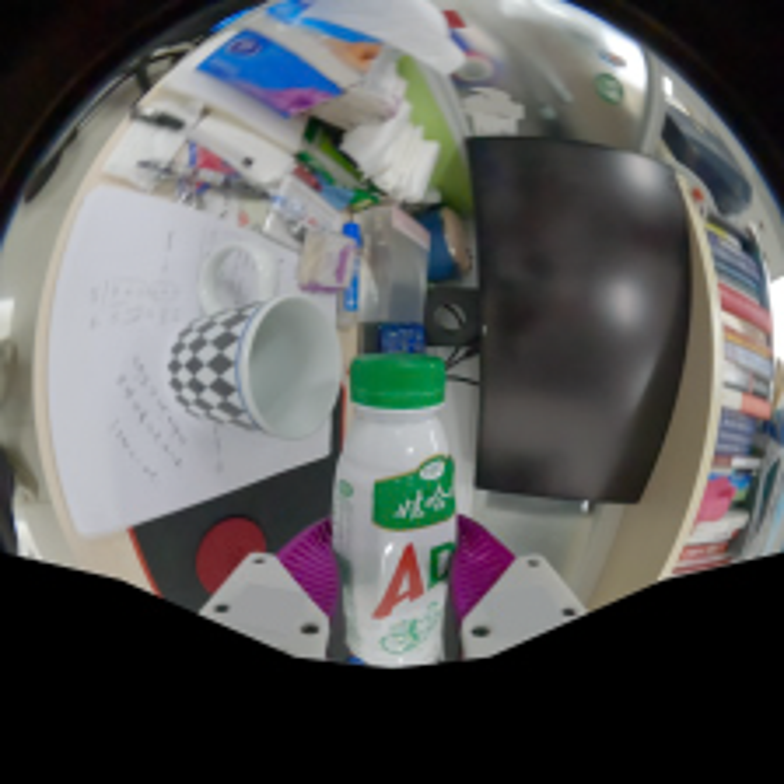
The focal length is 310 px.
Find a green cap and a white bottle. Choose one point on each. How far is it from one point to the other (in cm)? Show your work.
Green cap: pixel (397, 383), depth ≈ 9.7 cm
White bottle: pixel (393, 502), depth ≈ 9.5 cm
Difference across the image ≈ 3.9 cm
Depth difference = 9.7 - 9.5 = 0.2 cm
Distance = sqrt(difference across the image^2 + depth difference^2) = sqrt(3.9^2 + 0.2^2) = 3.9 cm
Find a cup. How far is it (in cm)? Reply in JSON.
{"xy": [274, 365], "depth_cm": 19.5}
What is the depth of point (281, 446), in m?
0.274
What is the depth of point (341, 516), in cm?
10.6
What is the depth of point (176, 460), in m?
0.167
